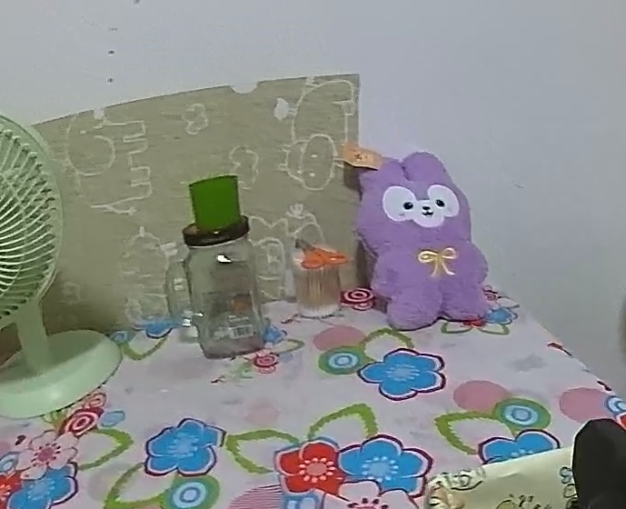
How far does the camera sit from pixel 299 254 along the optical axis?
725 mm

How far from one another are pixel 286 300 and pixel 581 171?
46.2 centimetres

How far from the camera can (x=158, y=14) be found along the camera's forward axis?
62.2cm

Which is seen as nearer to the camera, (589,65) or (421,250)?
(421,250)

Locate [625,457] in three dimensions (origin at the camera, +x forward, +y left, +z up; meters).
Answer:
(0.077, -0.051, -0.033)

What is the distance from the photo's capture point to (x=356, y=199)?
2.388 feet

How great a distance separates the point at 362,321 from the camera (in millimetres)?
647

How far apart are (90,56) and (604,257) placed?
795mm

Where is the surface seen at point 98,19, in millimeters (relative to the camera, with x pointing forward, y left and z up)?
(611, 272, 294)

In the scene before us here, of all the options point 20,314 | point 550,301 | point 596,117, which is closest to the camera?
point 20,314

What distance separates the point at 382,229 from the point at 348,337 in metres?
0.130

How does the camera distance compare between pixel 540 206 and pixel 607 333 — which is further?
pixel 607 333

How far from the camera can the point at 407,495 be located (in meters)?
0.366

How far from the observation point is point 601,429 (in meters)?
0.087

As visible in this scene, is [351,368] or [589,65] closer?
[351,368]

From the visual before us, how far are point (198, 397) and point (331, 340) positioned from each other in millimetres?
161

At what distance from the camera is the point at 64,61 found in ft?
2.030

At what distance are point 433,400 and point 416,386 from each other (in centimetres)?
2.9

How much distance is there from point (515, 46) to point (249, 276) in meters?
0.459

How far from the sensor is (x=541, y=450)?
391 millimetres

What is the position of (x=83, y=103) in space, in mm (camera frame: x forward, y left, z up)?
(639, 289, 196)

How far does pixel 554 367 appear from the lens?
50.5 cm

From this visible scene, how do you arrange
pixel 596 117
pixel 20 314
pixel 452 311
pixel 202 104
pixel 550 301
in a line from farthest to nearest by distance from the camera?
pixel 550 301 → pixel 596 117 → pixel 202 104 → pixel 452 311 → pixel 20 314
